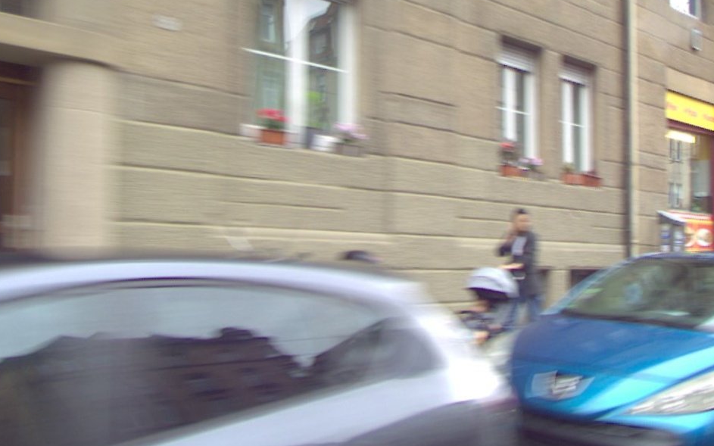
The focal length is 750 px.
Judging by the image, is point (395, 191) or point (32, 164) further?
point (395, 191)

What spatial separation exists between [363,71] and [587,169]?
4.51 metres

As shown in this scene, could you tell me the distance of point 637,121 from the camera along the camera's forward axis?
11.9m

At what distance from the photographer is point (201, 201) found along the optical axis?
270 inches

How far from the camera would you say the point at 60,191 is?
599cm

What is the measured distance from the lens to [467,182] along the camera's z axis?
30.6 feet

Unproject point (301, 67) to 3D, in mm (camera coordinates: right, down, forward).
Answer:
(-594, -1592, 8051)

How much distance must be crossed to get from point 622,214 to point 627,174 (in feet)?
2.07

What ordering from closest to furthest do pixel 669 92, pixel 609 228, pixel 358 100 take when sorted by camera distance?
pixel 358 100 → pixel 609 228 → pixel 669 92

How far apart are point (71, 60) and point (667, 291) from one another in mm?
5108

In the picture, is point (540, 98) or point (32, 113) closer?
point (32, 113)

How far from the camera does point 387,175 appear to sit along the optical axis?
334 inches

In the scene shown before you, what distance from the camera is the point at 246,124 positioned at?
7299 millimetres

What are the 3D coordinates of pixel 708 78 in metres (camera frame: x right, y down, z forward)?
(6.43, -2.55, 13.79)

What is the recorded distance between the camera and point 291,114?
7965 millimetres

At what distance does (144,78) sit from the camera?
655cm

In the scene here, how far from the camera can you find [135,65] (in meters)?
6.52

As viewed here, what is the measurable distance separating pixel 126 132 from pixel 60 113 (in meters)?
0.58

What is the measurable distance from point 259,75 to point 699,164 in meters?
10.0

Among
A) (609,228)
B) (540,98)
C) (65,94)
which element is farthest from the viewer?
(609,228)

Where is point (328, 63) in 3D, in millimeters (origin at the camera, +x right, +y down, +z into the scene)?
(-326, -1783, 8799)

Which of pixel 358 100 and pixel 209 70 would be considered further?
pixel 358 100

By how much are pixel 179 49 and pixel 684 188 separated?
464 inches
